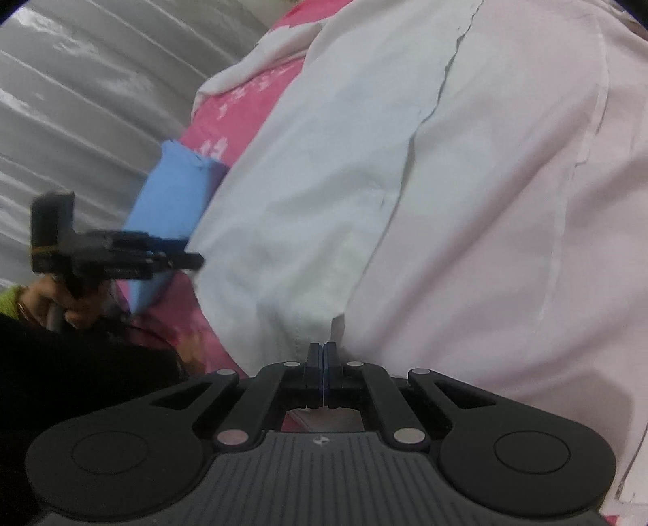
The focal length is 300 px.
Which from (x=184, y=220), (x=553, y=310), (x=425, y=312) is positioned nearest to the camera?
(x=553, y=310)

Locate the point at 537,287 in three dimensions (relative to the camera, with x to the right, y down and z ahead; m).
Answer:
(0.099, 0.005, 0.114)

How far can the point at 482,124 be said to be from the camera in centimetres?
15.3

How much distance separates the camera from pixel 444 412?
0.206ft

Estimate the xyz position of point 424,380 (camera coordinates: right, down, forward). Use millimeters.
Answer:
(31, 31, 85)

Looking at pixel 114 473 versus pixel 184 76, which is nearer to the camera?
pixel 114 473

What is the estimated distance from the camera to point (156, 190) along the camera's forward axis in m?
0.444

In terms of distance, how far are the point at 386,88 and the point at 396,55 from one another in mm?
56

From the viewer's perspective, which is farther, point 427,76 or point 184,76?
point 184,76

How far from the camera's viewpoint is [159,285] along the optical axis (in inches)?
13.70

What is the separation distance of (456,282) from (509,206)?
0.050 m

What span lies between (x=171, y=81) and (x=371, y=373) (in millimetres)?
1483

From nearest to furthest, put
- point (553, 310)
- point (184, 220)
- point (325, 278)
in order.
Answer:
point (553, 310) < point (325, 278) < point (184, 220)

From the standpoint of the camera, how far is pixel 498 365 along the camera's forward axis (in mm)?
115

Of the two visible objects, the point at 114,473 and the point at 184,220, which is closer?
the point at 114,473

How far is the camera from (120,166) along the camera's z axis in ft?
3.469

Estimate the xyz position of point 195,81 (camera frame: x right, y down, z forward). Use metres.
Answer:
(-0.588, -0.909, 1.097)

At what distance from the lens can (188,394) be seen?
0.073 metres

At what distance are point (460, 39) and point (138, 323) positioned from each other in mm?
515

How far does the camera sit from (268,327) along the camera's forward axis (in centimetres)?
21.3

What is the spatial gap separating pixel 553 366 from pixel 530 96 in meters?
0.164

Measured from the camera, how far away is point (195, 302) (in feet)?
1.006

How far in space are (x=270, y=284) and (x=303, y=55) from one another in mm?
344
